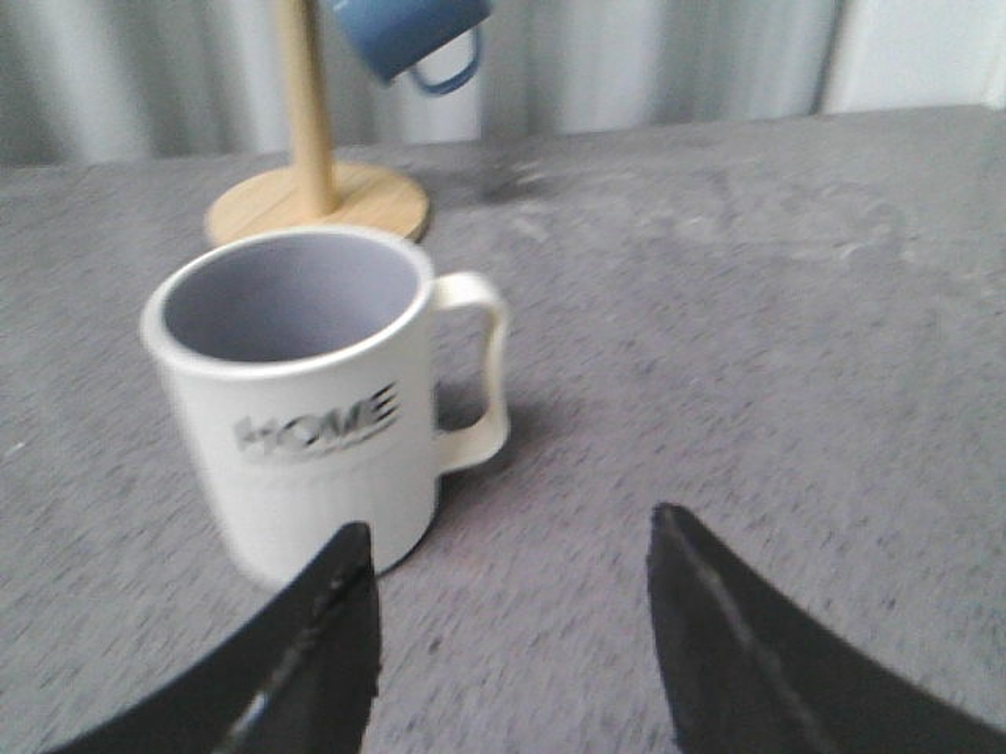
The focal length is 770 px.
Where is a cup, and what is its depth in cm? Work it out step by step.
Position in the image: (288, 341)
Endpoints: (190, 454), (506, 325)
Size in pixels = √((506 − 190)² + (454 − 325)²) = 341 px
True size ≈ 10.5 cm
Distance = focal length × true size ÷ size in pixels = 770 × 10.5 ÷ 341 = 23.7 cm
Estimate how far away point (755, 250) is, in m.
0.429
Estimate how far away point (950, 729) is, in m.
0.061
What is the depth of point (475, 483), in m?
0.291
